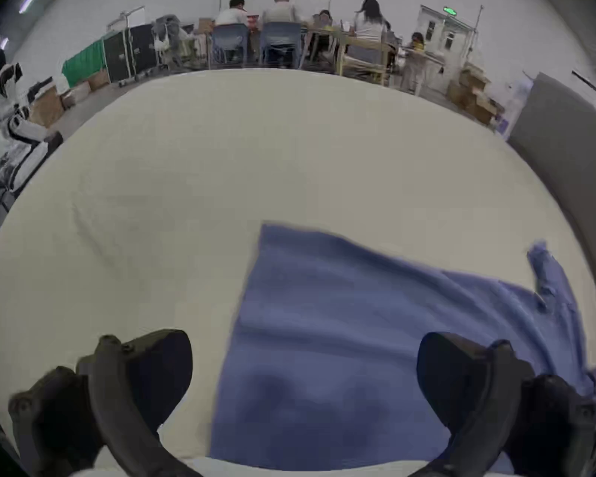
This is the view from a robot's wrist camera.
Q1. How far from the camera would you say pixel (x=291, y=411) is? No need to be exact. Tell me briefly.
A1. 14 cm.

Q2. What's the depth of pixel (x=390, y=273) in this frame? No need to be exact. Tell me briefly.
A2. Approximately 22 cm.

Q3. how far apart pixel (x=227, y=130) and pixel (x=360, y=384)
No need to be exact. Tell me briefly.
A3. Somewhere around 45 cm.

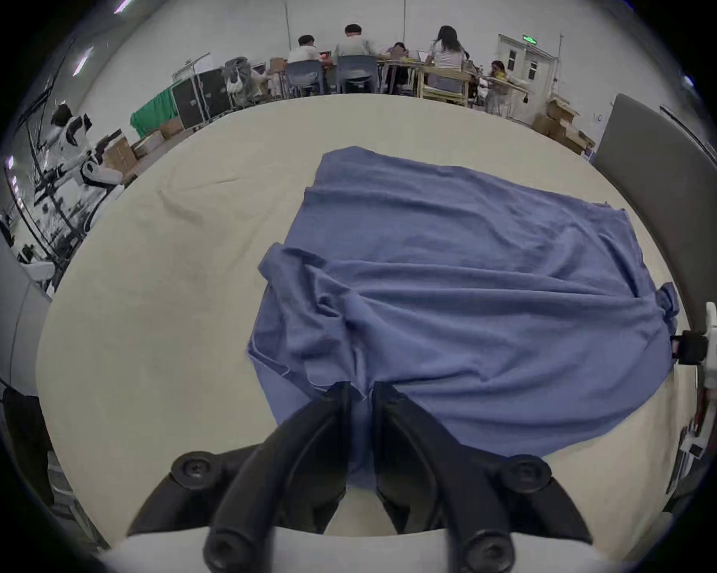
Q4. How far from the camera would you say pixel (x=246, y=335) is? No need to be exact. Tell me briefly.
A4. 15 cm.

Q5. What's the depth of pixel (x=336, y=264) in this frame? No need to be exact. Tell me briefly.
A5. Approximately 19 cm.

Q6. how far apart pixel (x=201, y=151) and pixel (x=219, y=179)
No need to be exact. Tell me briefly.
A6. Somewhere around 32 cm.

